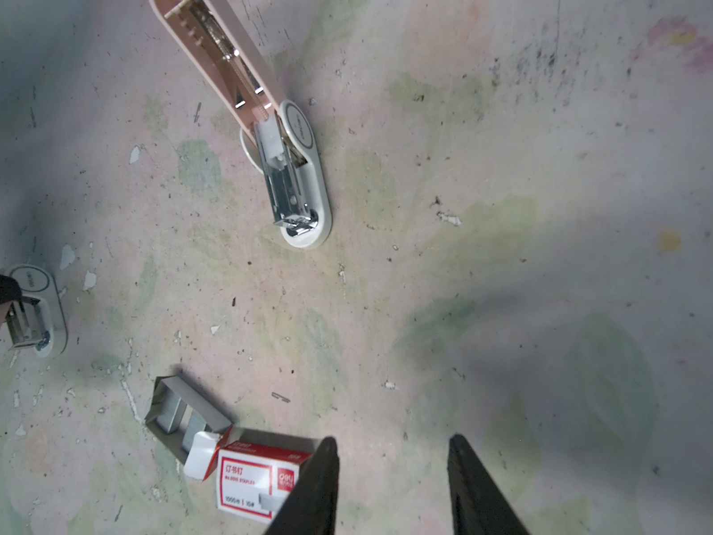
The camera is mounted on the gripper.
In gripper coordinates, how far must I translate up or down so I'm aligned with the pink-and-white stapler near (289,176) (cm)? It's 6.4 centimeters up in the gripper's frame.
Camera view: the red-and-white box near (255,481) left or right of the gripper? From what I can see, left.
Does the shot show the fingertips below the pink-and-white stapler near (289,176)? Yes.
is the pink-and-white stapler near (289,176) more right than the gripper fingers no
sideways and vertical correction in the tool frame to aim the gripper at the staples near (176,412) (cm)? Shift 12.7 centimeters left and 6.1 centimeters down.
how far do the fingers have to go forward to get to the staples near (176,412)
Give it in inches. Around 2.7 inches to go.
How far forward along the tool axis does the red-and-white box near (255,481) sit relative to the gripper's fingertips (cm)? 3.1 centimeters.
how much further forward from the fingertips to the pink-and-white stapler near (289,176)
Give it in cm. Roughly 8.9 centimeters.
